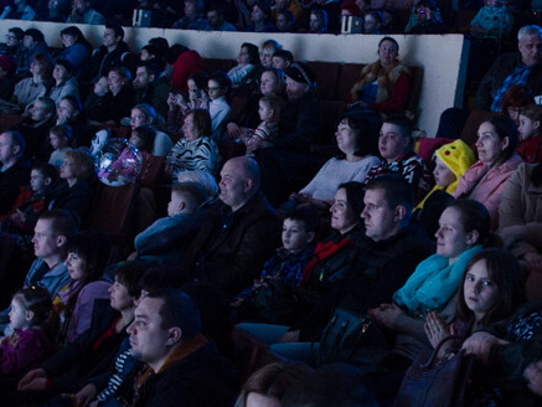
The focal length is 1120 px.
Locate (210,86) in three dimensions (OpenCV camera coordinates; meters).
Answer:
(-0.39, -0.78, 7.65)

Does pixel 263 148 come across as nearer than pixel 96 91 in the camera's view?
Yes

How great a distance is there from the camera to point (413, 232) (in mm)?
3872

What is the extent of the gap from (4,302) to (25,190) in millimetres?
1296

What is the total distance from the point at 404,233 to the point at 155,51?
5.67 meters

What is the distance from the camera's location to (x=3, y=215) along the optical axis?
23.0 ft

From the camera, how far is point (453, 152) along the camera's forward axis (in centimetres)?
496

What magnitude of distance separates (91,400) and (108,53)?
20.7ft

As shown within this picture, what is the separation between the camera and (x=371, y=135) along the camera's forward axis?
6.08 m

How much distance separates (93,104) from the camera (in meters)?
8.81

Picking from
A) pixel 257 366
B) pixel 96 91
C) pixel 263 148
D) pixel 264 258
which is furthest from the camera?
pixel 96 91

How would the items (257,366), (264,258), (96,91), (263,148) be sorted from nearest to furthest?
(257,366) → (264,258) → (263,148) → (96,91)

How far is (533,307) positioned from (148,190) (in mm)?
3552

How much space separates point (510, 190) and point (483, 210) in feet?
2.93

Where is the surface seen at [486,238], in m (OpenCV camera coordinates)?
(0.72, 0.12, 3.69)

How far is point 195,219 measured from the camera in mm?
5074

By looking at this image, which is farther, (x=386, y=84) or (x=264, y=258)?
(x=386, y=84)

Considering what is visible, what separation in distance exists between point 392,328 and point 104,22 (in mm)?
7577

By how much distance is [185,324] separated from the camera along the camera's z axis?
10.5ft

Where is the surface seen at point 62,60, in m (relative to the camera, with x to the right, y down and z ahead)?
(-1.62, -1.14, 9.31)

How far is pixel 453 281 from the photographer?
333cm

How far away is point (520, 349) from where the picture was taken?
2.56m
